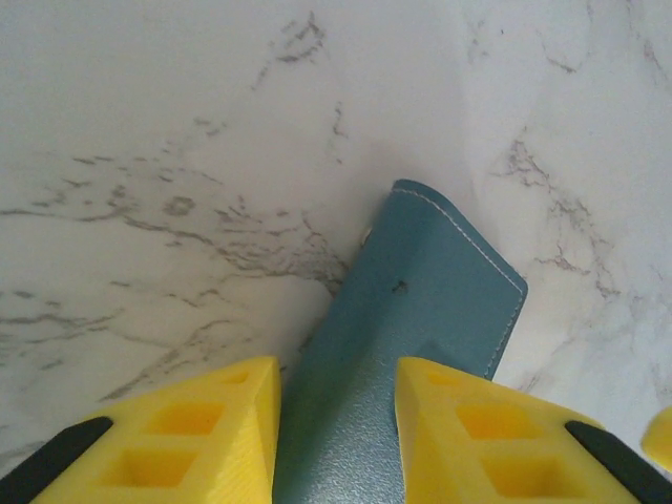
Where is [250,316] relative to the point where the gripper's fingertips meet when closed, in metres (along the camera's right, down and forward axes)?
(-0.021, -0.014, 0.001)

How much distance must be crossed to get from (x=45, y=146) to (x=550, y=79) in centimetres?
15.0

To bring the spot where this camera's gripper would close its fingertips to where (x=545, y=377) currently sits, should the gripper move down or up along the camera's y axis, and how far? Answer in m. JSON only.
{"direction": "down", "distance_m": 0.027}

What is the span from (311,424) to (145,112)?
7.7 centimetres

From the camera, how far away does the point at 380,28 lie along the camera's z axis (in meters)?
0.100

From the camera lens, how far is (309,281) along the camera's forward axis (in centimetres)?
10.3

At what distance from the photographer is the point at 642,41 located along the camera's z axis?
17.0cm

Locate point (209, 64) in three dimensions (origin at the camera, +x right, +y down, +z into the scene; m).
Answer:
(-0.025, -0.036, 0.080)

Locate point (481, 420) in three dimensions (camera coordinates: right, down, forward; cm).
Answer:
(2.5, 2.9, 7.0)

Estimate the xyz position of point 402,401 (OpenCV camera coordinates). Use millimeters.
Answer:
(15, 33, 88)

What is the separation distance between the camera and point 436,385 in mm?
76

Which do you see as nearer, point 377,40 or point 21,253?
point 21,253

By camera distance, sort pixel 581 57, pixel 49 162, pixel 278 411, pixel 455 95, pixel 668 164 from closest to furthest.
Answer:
pixel 49 162
pixel 278 411
pixel 455 95
pixel 581 57
pixel 668 164

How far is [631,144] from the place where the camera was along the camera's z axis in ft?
0.602

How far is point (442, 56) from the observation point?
0.369 ft

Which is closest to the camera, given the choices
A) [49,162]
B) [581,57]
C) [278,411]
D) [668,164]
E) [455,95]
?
[49,162]

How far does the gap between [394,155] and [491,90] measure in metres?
0.044

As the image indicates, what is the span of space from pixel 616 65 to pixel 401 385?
6.35 inches

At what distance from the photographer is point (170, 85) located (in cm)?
7.7

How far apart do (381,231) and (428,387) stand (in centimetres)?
4.4

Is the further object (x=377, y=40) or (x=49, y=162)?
(x=377, y=40)

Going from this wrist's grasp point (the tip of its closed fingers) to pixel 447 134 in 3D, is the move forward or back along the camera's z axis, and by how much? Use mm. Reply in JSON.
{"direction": "forward", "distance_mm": 24}

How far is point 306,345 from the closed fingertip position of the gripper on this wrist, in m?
0.015

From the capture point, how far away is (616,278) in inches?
7.98

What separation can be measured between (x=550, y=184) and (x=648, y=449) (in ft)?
0.311

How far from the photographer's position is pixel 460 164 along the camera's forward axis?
0.125 meters

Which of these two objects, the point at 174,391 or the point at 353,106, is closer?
the point at 174,391
